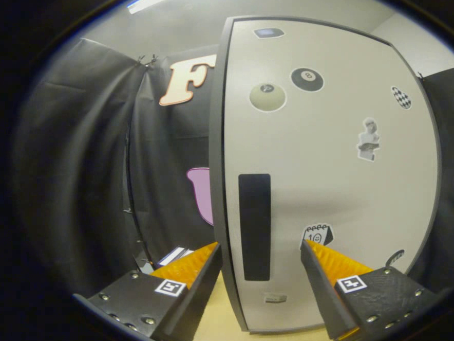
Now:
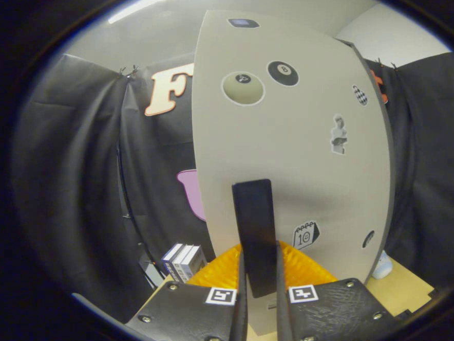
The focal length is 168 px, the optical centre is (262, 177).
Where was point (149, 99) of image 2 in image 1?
[165, 88]
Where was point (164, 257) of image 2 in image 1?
[163, 259]
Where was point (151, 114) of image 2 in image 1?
[166, 104]
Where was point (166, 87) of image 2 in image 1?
[185, 77]
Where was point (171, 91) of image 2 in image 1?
[190, 81]
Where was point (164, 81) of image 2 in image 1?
[183, 71]
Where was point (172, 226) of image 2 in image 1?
[176, 227]
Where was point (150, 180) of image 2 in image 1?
[157, 175]
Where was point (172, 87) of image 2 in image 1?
[191, 78]
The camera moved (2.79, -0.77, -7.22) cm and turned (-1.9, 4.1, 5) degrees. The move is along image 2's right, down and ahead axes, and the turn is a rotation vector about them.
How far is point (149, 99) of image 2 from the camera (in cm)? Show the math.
In image 1: (165, 88)
Lens distortion: too large to triangulate
Depth by eye: about 64.9 cm
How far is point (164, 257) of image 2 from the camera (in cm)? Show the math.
In image 1: (163, 259)
Lens distortion: too large to triangulate
Depth by eye: about 46.9 cm
